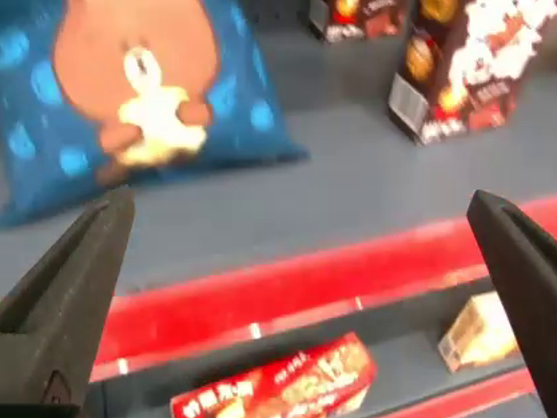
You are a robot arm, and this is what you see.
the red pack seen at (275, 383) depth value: 19.8in.
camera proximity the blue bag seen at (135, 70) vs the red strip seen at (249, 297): The blue bag.
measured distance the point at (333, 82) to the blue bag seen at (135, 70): 8.5in.
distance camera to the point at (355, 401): 21.3in.
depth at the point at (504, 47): 11.7in.
